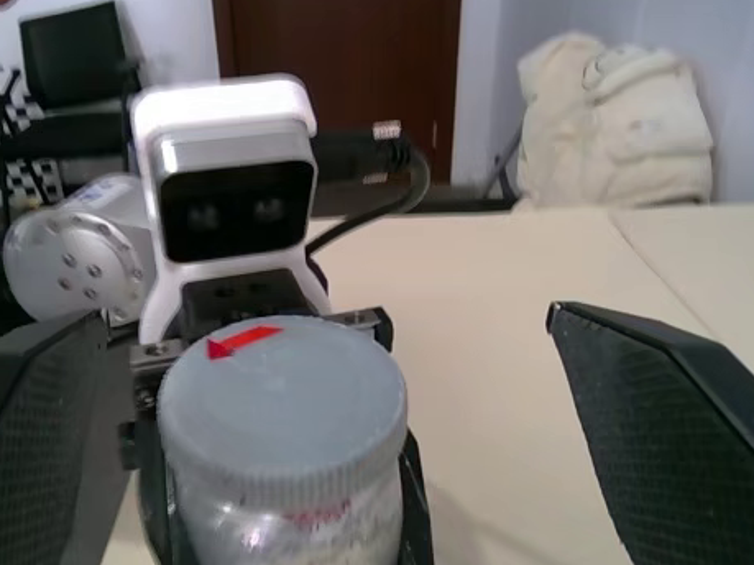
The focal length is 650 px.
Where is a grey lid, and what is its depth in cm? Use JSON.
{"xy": [316, 437], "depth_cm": 10.3}
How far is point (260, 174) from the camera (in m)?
0.17
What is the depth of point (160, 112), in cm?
17.1
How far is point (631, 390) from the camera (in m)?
0.08
